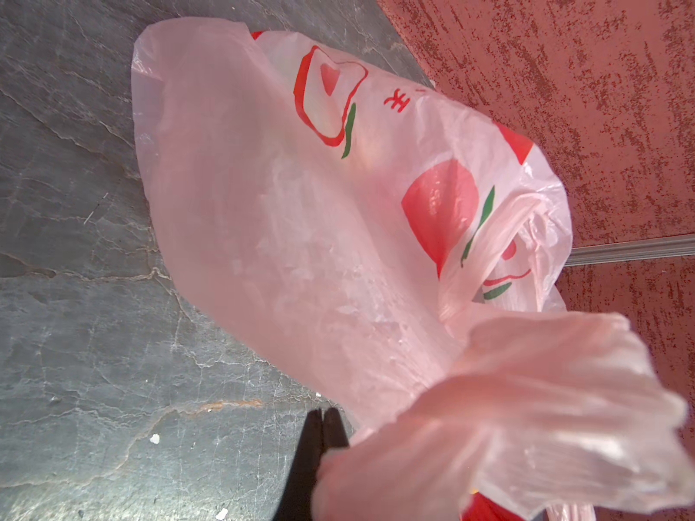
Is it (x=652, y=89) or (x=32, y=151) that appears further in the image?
(x=652, y=89)

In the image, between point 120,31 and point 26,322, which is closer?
point 26,322

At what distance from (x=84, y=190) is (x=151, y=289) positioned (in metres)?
0.075

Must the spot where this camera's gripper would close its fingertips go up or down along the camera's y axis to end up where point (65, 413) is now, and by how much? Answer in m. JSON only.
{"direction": "down", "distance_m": 0.037}

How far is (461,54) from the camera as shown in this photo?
1.630 feet

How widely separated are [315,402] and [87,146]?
0.271 m

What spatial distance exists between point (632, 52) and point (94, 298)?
0.687 m

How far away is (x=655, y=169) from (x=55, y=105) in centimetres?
86.5

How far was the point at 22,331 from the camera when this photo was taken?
0.512 ft

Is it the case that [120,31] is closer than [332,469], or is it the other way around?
[332,469]

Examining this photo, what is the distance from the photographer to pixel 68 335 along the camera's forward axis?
0.557ft

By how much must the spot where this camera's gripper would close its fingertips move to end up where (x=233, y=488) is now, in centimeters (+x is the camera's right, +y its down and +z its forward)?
(-8.3, 12.0, 13.4)

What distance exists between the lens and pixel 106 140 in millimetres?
193

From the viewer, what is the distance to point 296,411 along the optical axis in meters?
0.274

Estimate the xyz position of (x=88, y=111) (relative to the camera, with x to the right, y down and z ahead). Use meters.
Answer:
(-0.180, -0.097, 0.187)

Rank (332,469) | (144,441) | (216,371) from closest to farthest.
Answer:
(332,469) < (144,441) < (216,371)

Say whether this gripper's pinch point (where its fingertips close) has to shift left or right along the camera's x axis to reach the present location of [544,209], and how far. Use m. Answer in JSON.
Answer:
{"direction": "right", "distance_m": 0.125}

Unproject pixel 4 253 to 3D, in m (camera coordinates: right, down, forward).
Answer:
(-0.201, -0.004, 0.154)

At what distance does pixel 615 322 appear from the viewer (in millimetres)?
71

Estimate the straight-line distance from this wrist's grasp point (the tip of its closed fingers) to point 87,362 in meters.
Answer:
0.178

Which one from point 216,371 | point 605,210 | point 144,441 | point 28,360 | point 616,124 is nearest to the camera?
point 28,360

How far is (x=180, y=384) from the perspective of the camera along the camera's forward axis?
0.689 feet

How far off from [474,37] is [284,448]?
0.583 metres

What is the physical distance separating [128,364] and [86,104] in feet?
0.559

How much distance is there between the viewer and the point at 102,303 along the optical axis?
183 millimetres

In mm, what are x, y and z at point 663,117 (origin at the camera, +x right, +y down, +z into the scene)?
(495, -212, 506)

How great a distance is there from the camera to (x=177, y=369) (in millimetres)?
209
